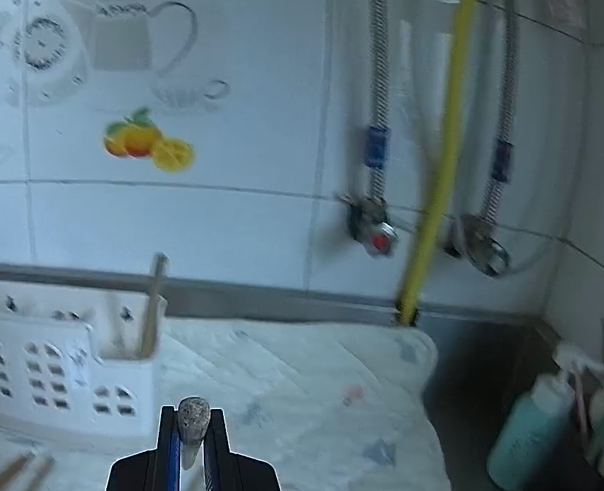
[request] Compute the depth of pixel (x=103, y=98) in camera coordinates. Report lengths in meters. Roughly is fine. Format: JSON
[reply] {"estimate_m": 0.44}
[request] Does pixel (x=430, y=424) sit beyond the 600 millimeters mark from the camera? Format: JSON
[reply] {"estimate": false}
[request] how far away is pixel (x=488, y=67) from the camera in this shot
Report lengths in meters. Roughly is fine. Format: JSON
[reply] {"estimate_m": 0.46}
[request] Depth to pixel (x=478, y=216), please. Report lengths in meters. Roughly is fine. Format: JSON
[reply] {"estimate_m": 0.48}
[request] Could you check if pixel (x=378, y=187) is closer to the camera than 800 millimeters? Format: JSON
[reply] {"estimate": true}
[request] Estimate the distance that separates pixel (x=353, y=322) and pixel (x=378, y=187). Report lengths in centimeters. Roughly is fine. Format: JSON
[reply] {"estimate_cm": 16}
